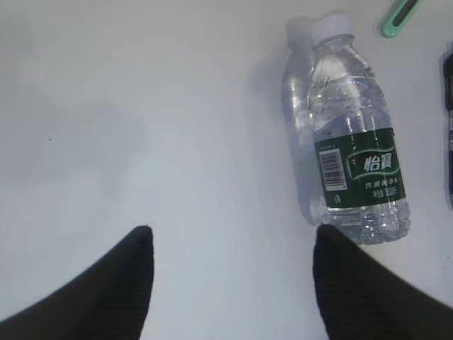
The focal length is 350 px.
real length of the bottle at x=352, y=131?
0.18 metres
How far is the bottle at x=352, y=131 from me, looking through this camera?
0.26 metres
